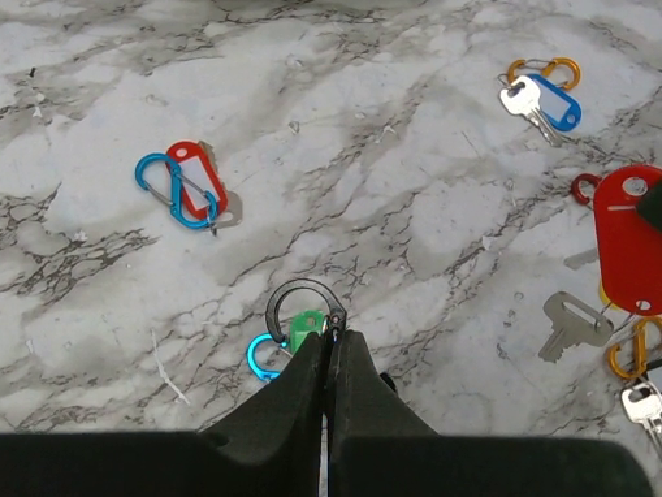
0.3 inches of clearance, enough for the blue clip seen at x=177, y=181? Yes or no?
No
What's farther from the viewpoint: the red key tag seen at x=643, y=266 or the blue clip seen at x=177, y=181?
The blue clip
